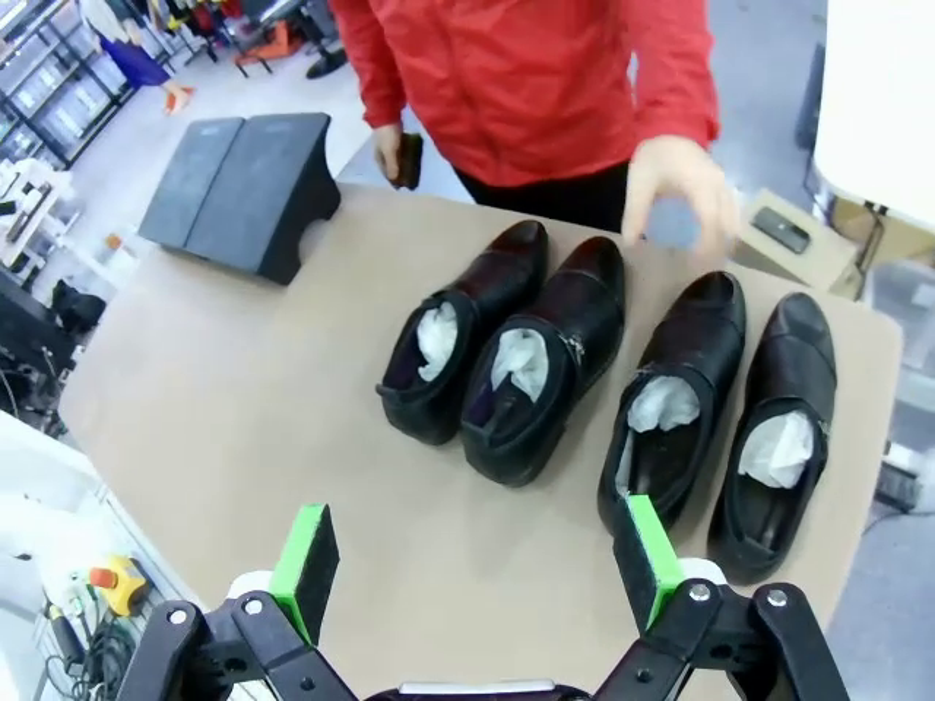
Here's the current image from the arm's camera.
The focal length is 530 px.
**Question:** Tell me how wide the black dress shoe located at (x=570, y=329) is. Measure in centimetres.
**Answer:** About 9.6 centimetres.

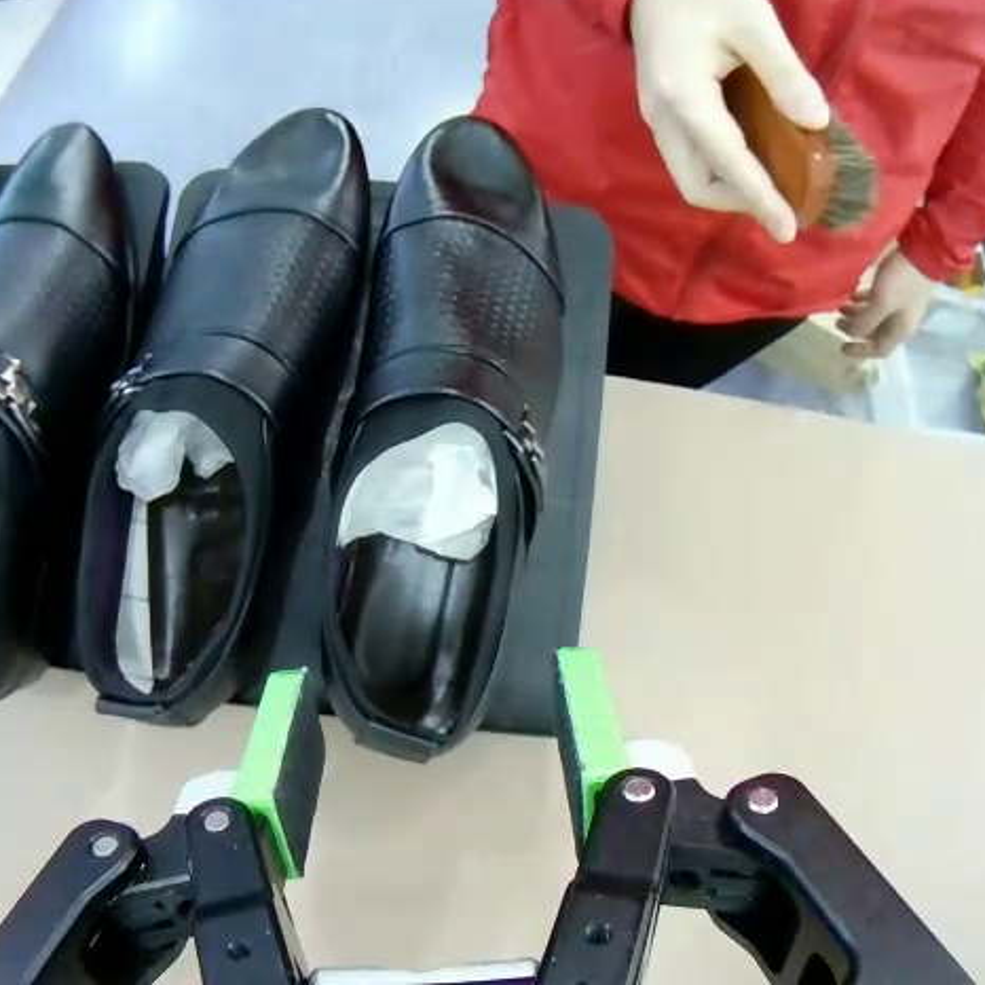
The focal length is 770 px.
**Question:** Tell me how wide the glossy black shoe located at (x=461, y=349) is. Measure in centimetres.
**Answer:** About 7.2 centimetres.

